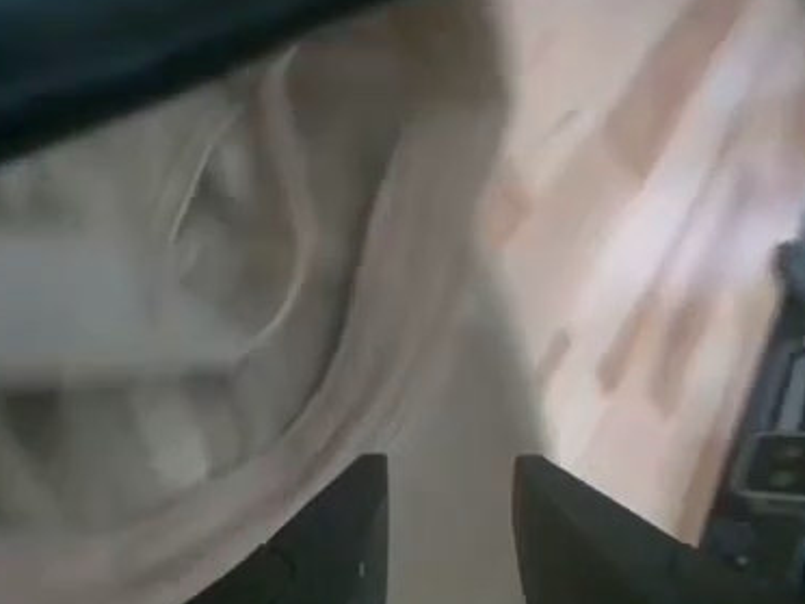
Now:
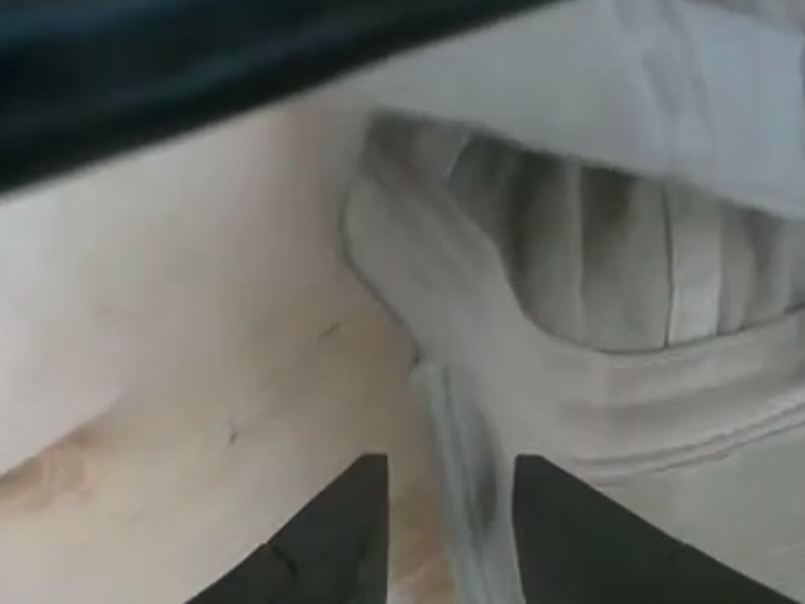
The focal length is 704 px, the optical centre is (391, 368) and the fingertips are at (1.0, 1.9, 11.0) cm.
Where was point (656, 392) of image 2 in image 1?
[171, 546]
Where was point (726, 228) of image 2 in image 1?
[191, 394]
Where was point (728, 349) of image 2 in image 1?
[233, 483]
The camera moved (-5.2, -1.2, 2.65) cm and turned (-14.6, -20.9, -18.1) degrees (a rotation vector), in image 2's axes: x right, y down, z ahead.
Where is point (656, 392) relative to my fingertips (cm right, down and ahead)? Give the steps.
In image 1: (171, 546)
Lens distortion: small
Corrected for the turn = (171, 546) rotated by (14.6, 20.9, 18.1) degrees = (420, 328)
Disparity in x = 420 - 656 = -236 px
Pixels from centre = 420 - 391 = 29 px
Depth = (focal length · move right - pixels from centre · move ahead) / disparity = (704 · (-5.2) - 29 · 2.65) / (-236) = (-3660.8 - 76.85) / (-236) = -3737.65 / (-236) = 15.8 cm
Right of the camera = (x - centre x) · depth / focal length = (656 - 391) · 15.8 / 704 = 5.9 cm
Down from the camera = (y - centre y) · depth / focal length = (392 - 368) · 15.8 / 704 = 0.5 cm
Offset = (right, down, depth) - fingertips = (5.9, 0.5, 15.8) - (1.0, 1.9, 11.0) = (4.9, -1.4, 4.8) cm
Would closing now pinch that exact spot? no
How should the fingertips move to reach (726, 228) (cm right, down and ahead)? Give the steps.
In image 1: (191, 394)
Lens distortion: small
Corrected for the turn = (191, 394) rotated by (14.6, 20.9, 18.1) degrees = (479, 192)
Disparity in x = 479 - 726 = -247 px
Pixels from centre = 479 - 391 = 88 px
Depth = (focal length · move right - pixels from centre · move ahead) / disparity = (704 · (-5.2) - 88 · 2.65) / (-247) = (-3660.8 - 233.2) / (-247) = -3894 / (-247) = 15.8 cm
Right of the camera = (x - centre x) · depth / focal length = (726 - 391) · 15.8 / 704 = 7.5 cm
Down from the camera = (y - centre y) · depth / focal length = (228 - 368) · 15.8 / 704 = -3.1 cm
Offset = (right, down, depth) - fingertips = (7.5, -3.1, 15.8) - (1.0, 1.9, 11.0) = (6.5, -5.0, 4.8) cm
Would closing now pinch that exact spot? no
